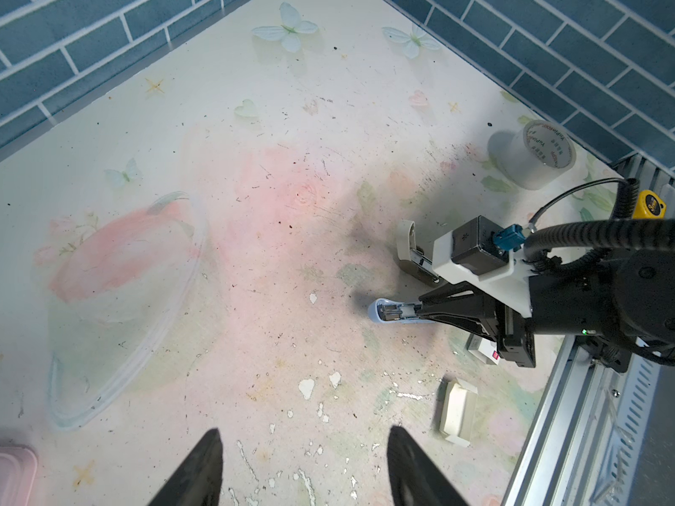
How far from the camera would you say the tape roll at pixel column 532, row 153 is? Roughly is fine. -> About 48 centimetres
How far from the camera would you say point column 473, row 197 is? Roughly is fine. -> About 48 centimetres
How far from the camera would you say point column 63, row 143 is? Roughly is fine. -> About 34 centimetres
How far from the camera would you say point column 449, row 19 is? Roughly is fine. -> About 63 centimetres
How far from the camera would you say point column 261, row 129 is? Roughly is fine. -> About 43 centimetres
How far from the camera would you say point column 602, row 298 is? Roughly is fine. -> About 23 centimetres
